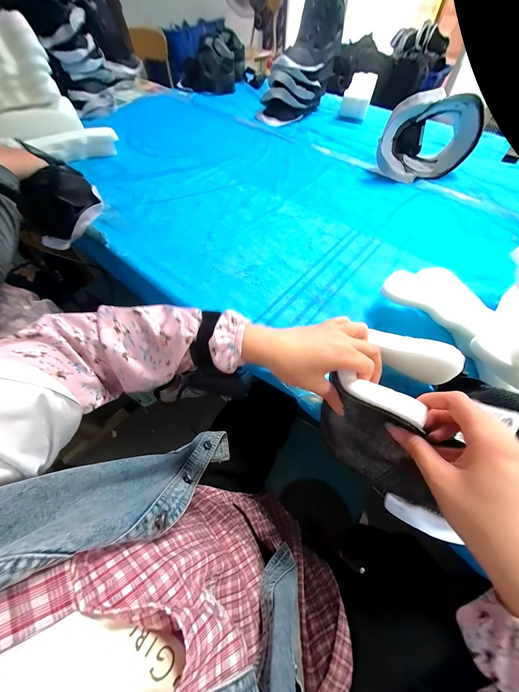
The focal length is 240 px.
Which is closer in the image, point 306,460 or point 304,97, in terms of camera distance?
point 306,460

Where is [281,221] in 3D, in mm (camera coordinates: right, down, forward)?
(55, -305, 591)

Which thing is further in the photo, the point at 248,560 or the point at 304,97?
the point at 304,97

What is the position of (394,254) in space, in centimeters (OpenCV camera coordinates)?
(29.3, -19.7, 52.4)

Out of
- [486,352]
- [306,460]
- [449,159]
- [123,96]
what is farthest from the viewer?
[123,96]

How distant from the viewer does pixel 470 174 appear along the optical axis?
2.281 feet

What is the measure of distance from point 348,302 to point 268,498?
0.463 metres

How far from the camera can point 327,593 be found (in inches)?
15.25

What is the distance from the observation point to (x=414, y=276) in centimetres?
41.7

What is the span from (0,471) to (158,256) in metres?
0.467

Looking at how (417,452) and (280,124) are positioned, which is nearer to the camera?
(417,452)

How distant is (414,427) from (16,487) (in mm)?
309

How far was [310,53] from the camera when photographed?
77.0cm

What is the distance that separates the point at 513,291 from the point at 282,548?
0.546 m

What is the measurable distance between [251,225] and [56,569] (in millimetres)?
626

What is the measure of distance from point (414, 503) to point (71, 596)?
1.127ft

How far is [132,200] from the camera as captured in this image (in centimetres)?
65.0

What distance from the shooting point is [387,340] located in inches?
10.78

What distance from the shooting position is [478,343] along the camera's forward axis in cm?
31.8

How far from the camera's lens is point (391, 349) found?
0.873 feet

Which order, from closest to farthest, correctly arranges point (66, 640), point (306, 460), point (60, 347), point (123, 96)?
point (66, 640), point (60, 347), point (306, 460), point (123, 96)

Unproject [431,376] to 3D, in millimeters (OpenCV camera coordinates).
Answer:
(191, 34, 269)

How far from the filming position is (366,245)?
54.1 cm
